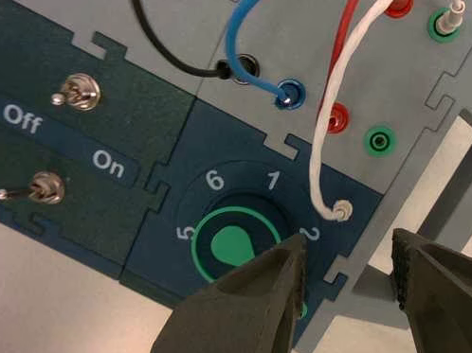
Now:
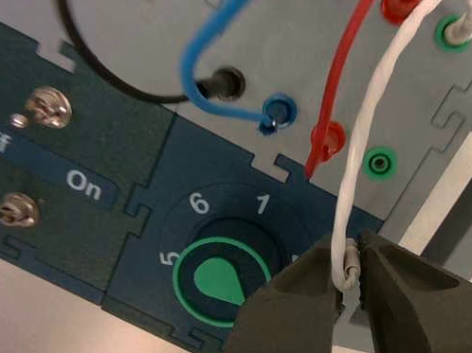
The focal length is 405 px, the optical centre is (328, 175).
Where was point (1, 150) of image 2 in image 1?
[33, 132]
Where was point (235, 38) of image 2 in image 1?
[251, 29]
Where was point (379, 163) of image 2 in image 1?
[379, 141]
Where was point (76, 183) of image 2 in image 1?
[101, 162]
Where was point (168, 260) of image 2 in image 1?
[184, 235]
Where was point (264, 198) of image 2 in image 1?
[275, 174]
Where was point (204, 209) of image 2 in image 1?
[219, 185]
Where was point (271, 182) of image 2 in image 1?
[281, 159]
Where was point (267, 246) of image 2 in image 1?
[277, 217]
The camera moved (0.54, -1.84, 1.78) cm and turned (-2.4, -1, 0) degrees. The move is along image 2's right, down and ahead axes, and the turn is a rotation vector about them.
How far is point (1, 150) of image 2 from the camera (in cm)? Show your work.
Match in image 1: (33, 132)
Lens distortion: small
Corrected for the turn = (33, 132) rotated by (2.4, 1, 0) degrees = (42, 115)
Disparity in x = 42 − 1 = 41 px
Pixels from centre = 42 − 328 = -286 px
Depth = (focal length × move right − pixels from centre × move ahead) ÷ disparity = (405 × 0.54 − (-286) × 1.78) ÷ 41 = (218.7 − (-509.08)) ÷ 41 = 727.78 ÷ 41 = 17.8 cm
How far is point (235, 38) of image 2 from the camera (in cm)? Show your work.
Match in image 1: (251, 29)
Lens distortion: small
Corrected for the turn = (251, 29) rotated by (2.4, 1, 0) degrees = (257, 10)
Disparity in y = 10 − 38 = -28 px
Pixels from centre = 10 − 175 = -165 px
Depth = (focal length × move down − pixels from centre × move ahead) ÷ disparity = (405 × (-1.84) − (-165) × 1.78) ÷ (-28) = (-745.2 − (-293.7)) ÷ (-28) = -451.5 ÷ (-28) = 16.1 cm
